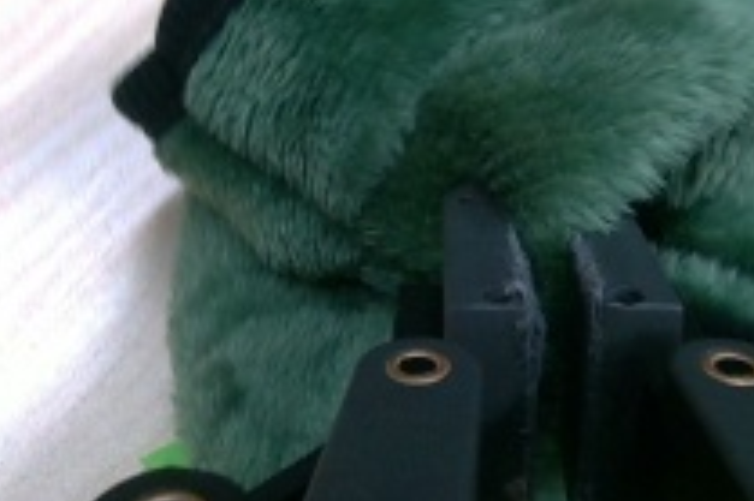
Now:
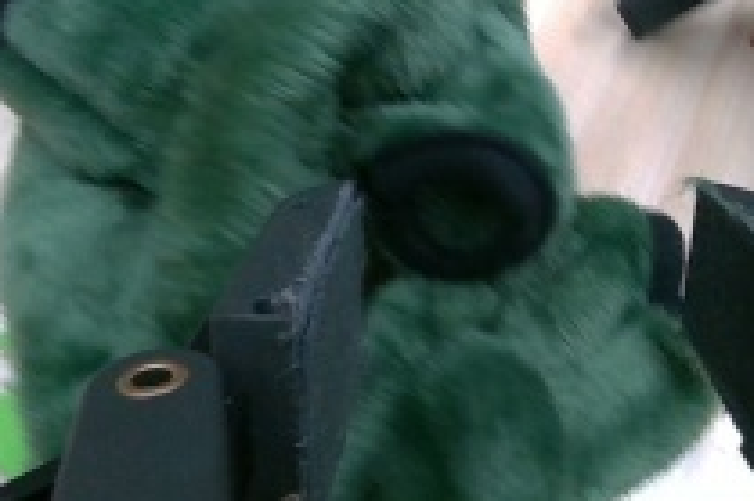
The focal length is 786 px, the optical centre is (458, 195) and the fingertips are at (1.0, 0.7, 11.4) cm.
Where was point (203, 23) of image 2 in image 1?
[447, 83]
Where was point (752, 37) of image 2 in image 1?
out of view
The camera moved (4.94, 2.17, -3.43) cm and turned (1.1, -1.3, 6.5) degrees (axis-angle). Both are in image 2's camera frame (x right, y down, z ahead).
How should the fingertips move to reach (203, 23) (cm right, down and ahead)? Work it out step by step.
Match in image 1: (447, 83)
Lens distortion: small
With the camera's turn undone = (447, 83) rotated by (-1.1, 1.3, -6.5) degrees = (453, 99)
Parallax in x = 453 - 203 = 250 px
Pixels from centre = 453 - 458 = -5 px
Depth = (focal length · move right - pixels from centre · move ahead) / parallax = (786 · 4.94 - (-5) · (-3.43)) / 250 = (3882.84 - 17.15) / 250 = 3865.69 / 250 = 15.5 cm
Right of the camera = (x - centre x) · depth / focal length = (203 - 458) · 15.5 / 786 = -5.0 cm
Down from the camera = (y - centre y) · depth / focal length = (23 - 195) · 15.5 / 786 = -3.4 cm
Offset = (right, down, depth) - fingertips = (-5.0, -3.4, 15.5) - (1.0, 0.7, 11.4) = (-6.0, -4.1, 4.1) cm
If I closed now, would that point be between the fingertips? no
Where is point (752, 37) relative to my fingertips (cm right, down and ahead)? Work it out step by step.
Match in image 1: out of view, so can't triangulate
Depth ≈ 27.5 cm
Right of the camera = (x - centre x) · depth / focal length = (752 - 458) · 27.5 / 786 = 10.3 cm
Down from the camera = (y - centre y) · depth / focal length = (37 - 195) · 27.5 / 786 = -5.5 cm
Offset = (right, down, depth) - fingertips = (10.3, -5.5, 27.5) - (1.0, 0.7, 11.4) = (9.3, -6.2, 16.1) cm
If I closed now, would that point be between the fingertips? no
